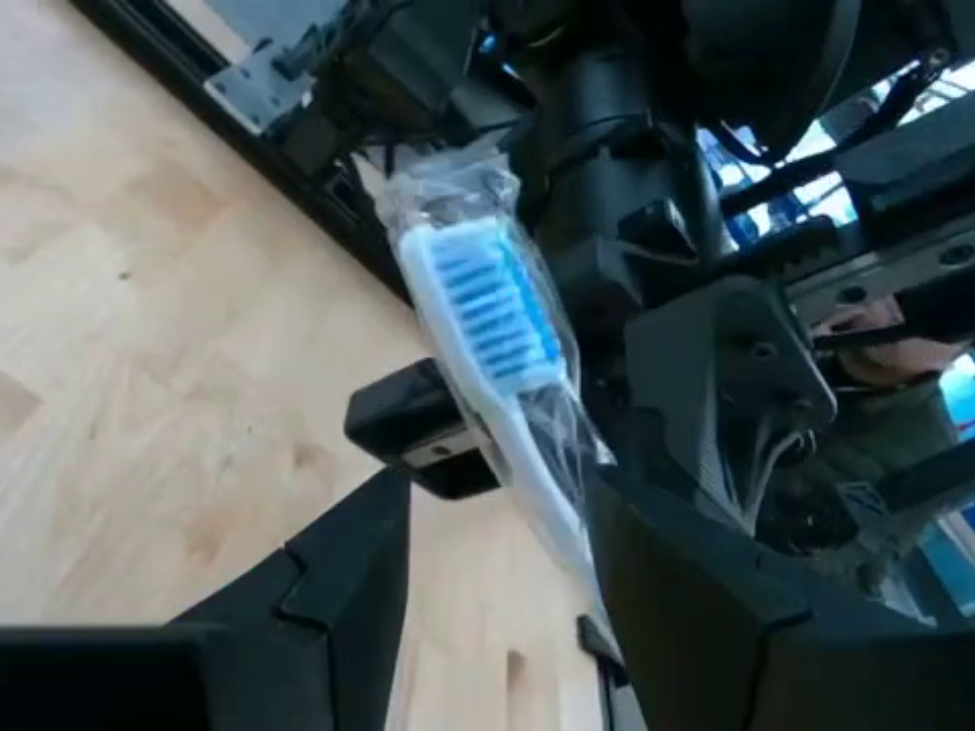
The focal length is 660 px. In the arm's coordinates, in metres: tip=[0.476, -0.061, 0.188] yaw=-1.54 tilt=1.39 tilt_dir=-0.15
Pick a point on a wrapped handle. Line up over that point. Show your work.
Wrapped handle: pixel (549, 478)
Spot straight below the gripper: (496, 486)
Gap right in the image ≈ 0.006 m
Gap up in the image ≈ 0.003 m
Image right, in the arm's axes = (cos(yaw), sin(yaw)) = (cos(-1.54), sin(-1.54)) = (0.031, -1.000)
Image up, in the arm's axes = (-sin(yaw), cos(yaw)) = (1.000, 0.031)
Move = gap right × image right + gap up × image up = 0.006 × (0.031, -1.000) + 0.003 × (1.000, 0.031) = (0.003, -0.006) m
New position = tip + move = (0.476, -0.061) + (0.003, -0.006) = (0.479, -0.067) m
Length of the move = √(0.003² + (-0.006)²) = 0.007 m
Lined up already (within 0.02 m)? 0.007 < 0.02, so yes
